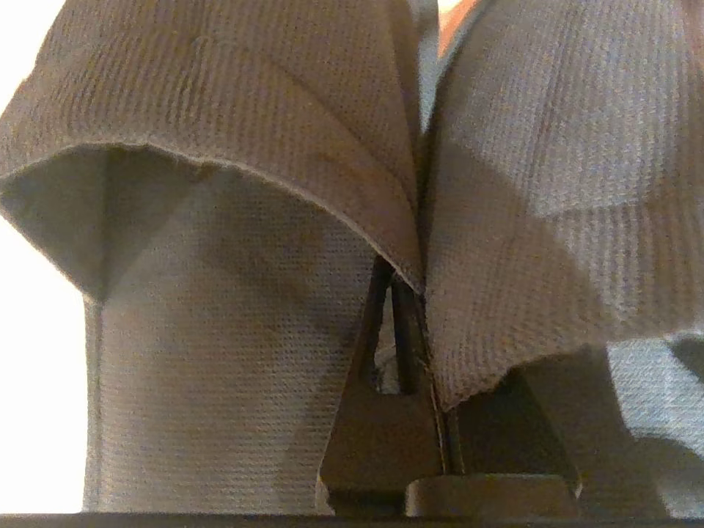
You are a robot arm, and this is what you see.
What is the true 3D distance from the spot at (x=26, y=497) to the spot at (x=15, y=442) in centimeters? Leave out the unit. 2.9
What is the true 3D distance from the spot at (x=0, y=400) to the spot at (x=57, y=438) in centimeters? Leave out the unit. 3.0
What's the camera depth reading for the spot at (x=15, y=442) in centimeters? Leave out the unit. 22.4
From where this photo was taken, how far away is the spot at (x=26, y=497) in centimeters? Leave out the unit. 23.1
